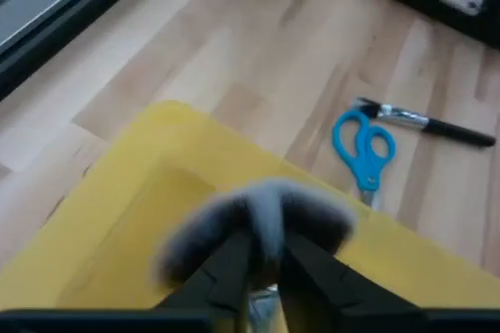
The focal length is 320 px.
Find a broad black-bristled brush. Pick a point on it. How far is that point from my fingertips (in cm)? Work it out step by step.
Where the fingertips would meet: at (264, 239), depth ≈ 11.0 cm
Broad black-bristled brush: at (381, 111), depth ≈ 29.7 cm
Ahead = object depth − fingertip depth = 29.7 − 11.0 = 18.7 cm
Right of the fingertips ≈ 12.6 cm
Down from the fingertips ≈ -8.5 cm
Distance = √(ahead² + right² + down²) = √(18.7² + 12.6² + (-8.5)²) = 24.1 cm
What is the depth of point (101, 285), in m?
0.21
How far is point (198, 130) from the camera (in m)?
0.27
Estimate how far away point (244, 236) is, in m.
0.10
